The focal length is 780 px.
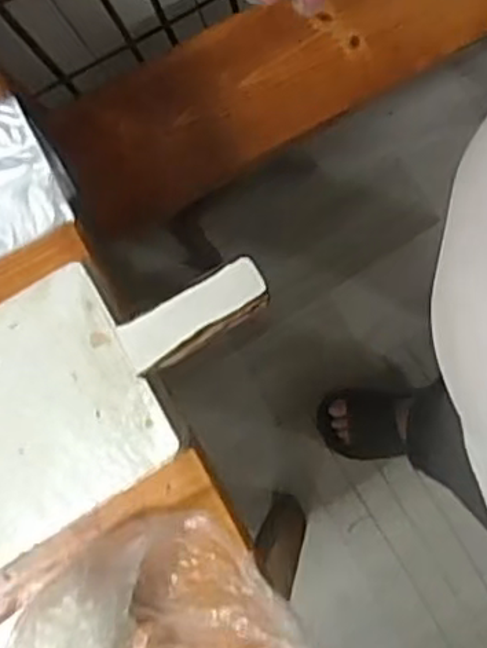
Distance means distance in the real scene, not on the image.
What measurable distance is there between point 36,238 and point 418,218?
0.816 m

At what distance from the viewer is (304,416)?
4.482 ft

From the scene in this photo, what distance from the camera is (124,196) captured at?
1.158 m

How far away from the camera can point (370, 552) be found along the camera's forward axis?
1.327 metres

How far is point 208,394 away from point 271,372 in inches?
4.27

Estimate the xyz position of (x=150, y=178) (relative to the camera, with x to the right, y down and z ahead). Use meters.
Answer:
(-0.132, -0.212, 1.126)

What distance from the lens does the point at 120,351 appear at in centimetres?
66.1

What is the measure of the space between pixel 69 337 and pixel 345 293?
0.765 meters

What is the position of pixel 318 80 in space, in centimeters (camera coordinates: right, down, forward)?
(10.1, -33.2, 102.4)

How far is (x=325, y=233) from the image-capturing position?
4.432ft

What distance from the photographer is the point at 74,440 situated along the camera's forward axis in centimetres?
65.7

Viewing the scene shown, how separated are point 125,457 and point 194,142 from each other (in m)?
0.543

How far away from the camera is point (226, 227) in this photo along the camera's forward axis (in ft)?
4.406

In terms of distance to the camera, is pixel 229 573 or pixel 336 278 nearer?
pixel 229 573

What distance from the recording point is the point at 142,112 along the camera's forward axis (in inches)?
40.79

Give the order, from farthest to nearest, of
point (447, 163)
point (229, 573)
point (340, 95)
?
1. point (447, 163)
2. point (340, 95)
3. point (229, 573)

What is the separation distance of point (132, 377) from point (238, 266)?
0.120 m

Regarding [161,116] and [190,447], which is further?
[161,116]

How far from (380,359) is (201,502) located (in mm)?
729

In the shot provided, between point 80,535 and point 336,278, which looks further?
point 336,278

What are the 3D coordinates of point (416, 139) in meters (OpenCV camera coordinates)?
(0.307, -0.327, 1.335)

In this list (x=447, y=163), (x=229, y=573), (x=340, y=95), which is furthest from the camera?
(x=447, y=163)

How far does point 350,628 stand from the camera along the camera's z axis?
4.295ft
